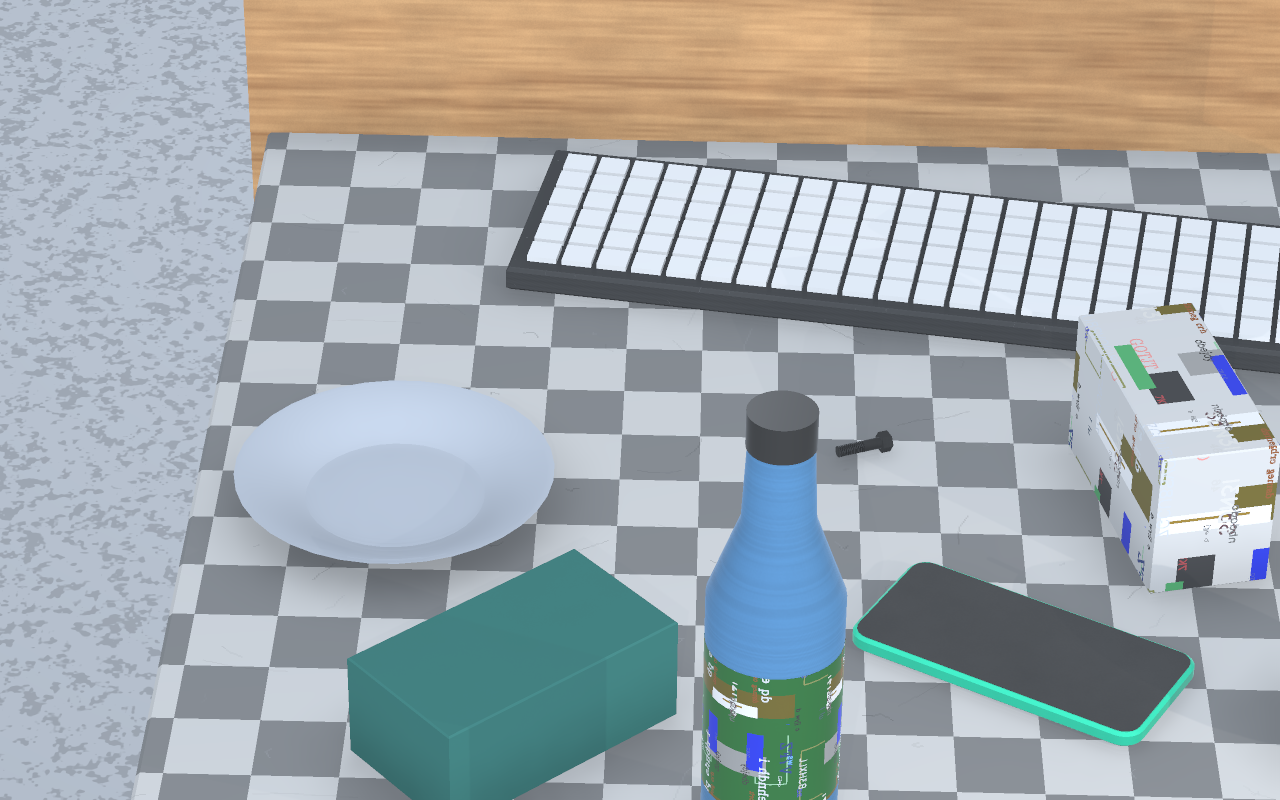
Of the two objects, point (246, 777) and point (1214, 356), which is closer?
point (246, 777)

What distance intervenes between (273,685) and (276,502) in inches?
5.15

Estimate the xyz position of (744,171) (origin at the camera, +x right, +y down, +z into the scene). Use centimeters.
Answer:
(5.8, -12.7, 221.5)

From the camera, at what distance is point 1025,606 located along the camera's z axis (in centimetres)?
189.2

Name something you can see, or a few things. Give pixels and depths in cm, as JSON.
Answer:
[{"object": "bolt", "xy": [867, 445], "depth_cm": 200.6}, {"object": "bottle", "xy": [775, 624], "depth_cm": 165.6}]

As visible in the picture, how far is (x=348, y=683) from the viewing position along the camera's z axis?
70.39 inches

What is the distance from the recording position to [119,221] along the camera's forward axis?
11.641ft

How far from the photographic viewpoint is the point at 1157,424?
6.220 ft

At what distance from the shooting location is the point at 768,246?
214.6 centimetres

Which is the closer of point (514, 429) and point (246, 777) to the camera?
point (246, 777)

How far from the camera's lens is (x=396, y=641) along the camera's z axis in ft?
5.873

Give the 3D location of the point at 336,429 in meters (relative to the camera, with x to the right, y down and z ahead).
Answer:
(-0.153, 0.015, 2.007)

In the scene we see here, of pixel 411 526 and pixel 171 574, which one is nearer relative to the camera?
pixel 411 526

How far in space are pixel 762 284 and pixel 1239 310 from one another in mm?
252

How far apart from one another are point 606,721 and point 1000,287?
42.5 centimetres

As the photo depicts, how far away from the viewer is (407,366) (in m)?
2.074

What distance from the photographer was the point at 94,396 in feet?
10.880

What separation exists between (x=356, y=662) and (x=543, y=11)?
1.852 ft
